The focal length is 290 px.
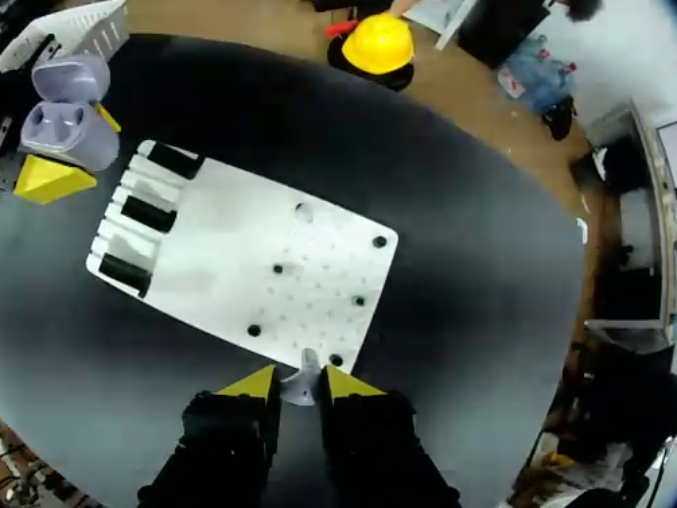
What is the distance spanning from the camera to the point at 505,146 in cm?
134.7

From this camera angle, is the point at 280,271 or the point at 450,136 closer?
the point at 280,271

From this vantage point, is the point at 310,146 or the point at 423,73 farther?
the point at 423,73

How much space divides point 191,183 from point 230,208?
0.05m

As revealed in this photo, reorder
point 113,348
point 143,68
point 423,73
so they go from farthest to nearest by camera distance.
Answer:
1. point 423,73
2. point 143,68
3. point 113,348

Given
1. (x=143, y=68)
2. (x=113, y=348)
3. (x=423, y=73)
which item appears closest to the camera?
(x=113, y=348)

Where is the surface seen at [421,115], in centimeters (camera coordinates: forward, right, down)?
(33.0, 11.2, -18.0)

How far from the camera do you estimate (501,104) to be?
141.0 centimetres

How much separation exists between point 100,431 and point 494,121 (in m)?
1.94

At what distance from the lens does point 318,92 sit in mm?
303

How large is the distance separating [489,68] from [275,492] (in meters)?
2.30

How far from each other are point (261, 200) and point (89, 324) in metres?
0.23

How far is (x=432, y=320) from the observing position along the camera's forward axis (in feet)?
0.96

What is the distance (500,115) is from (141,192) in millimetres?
1834

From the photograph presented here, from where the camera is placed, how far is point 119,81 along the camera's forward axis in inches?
9.85

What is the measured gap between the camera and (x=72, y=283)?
0.685ft

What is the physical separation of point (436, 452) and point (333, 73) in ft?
1.60

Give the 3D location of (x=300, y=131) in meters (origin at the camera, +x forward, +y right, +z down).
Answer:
(0.290, -0.039, -0.134)

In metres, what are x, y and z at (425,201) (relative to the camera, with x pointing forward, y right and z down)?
(0.310, 0.100, -0.060)

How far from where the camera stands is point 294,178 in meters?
0.28

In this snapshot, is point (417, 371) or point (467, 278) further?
point (467, 278)

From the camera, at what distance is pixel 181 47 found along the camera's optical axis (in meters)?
0.28

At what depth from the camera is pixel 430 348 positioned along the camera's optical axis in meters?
0.29
